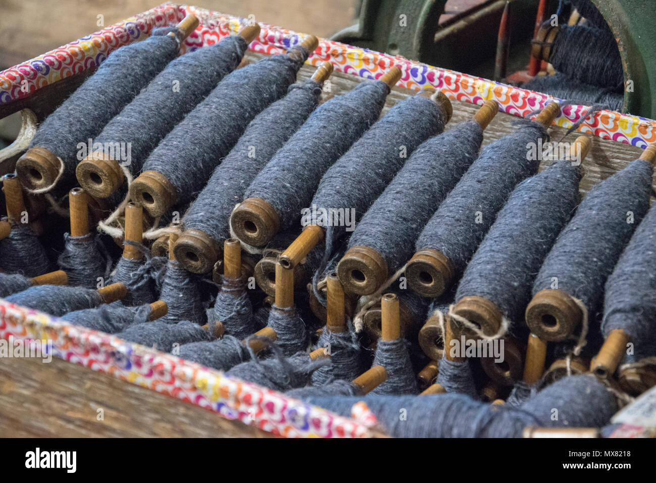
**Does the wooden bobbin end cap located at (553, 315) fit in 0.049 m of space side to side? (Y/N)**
Y

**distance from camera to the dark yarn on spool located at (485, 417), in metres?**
0.519

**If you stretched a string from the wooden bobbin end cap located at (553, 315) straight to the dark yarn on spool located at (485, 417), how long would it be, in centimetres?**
9.9

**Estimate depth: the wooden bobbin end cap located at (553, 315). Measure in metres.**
0.597

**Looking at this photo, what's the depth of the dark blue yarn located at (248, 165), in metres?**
0.722

